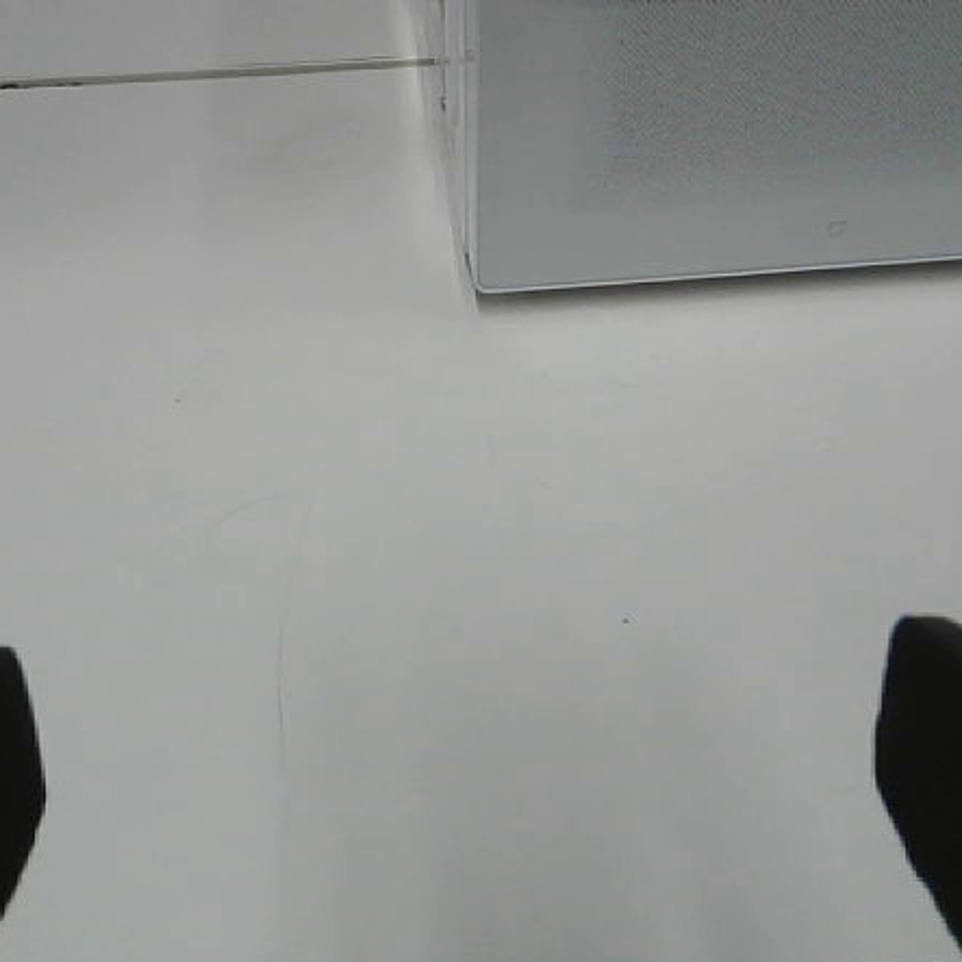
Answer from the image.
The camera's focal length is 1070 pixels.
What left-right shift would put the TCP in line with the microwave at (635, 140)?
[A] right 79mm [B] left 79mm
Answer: A
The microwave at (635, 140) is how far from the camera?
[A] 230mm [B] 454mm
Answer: B
